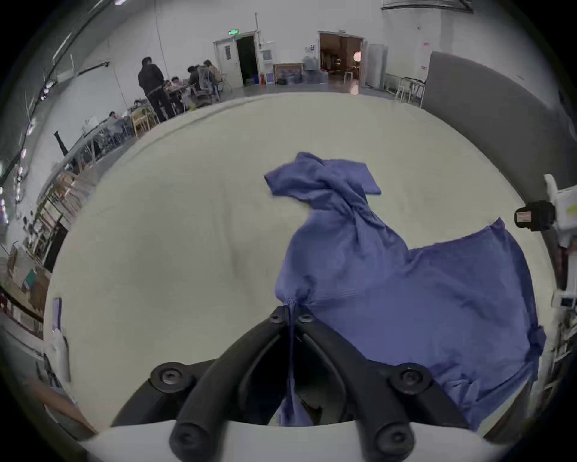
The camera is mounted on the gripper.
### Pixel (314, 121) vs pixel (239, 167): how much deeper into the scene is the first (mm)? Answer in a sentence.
That's about 130 mm.

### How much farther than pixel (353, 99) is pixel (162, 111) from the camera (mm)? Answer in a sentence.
It's 2056 mm farther away.

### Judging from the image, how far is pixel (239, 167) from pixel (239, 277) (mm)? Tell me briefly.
About 227 mm apart.

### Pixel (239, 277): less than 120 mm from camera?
No.

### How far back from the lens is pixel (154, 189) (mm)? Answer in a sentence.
I'd estimate 313 mm.

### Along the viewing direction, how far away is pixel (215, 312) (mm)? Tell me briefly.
Somewhere near 166 mm.

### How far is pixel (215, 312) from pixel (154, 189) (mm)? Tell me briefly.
Looks like 334 mm.

